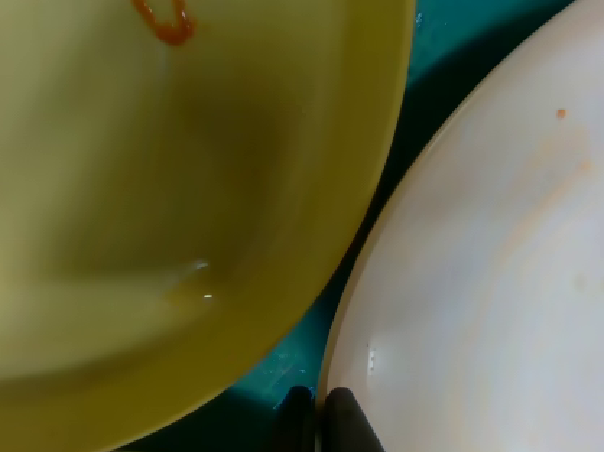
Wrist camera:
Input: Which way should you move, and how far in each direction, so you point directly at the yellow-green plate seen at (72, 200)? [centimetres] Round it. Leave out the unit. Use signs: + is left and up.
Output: [5, 4]
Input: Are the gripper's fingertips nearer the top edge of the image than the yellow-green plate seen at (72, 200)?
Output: no
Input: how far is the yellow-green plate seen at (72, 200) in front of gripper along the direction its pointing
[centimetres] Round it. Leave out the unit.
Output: 2
